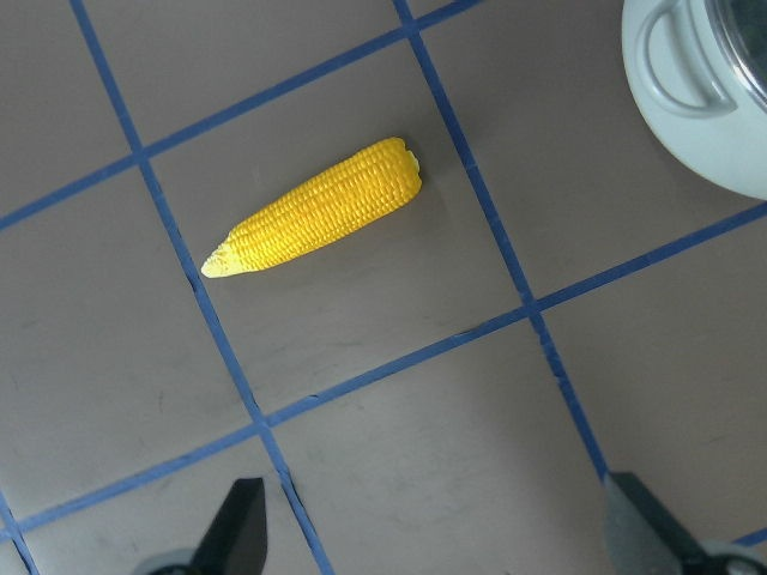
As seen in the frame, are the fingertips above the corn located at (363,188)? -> No.
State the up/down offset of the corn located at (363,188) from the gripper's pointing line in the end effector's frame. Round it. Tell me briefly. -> 0.10m up relative to the gripper axis.
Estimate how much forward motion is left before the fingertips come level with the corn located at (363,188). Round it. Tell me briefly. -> About 0.25m, forward only.
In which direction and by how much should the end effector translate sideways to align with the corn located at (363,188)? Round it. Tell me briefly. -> Roughly 0.03m to the left.
